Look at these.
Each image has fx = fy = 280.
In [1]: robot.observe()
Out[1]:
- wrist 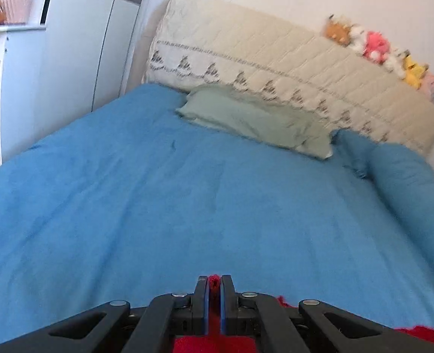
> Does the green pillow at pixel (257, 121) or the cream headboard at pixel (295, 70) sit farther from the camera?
the cream headboard
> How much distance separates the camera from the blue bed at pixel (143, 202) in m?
0.54 m
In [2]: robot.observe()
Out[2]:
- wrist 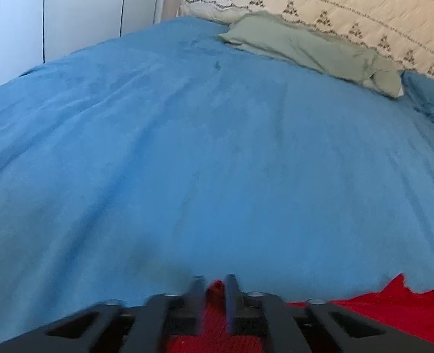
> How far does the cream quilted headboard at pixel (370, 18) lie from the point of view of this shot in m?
1.01 m
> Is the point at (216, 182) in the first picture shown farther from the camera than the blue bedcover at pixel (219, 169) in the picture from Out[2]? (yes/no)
yes
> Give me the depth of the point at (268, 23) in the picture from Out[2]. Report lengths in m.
0.92 m
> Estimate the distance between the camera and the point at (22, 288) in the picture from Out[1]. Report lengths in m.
0.28 m
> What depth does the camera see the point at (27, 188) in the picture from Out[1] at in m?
0.45 m
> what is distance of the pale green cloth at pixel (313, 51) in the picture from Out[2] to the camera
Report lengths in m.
0.85 m
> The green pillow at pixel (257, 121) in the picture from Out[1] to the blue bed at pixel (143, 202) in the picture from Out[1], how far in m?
0.73 m
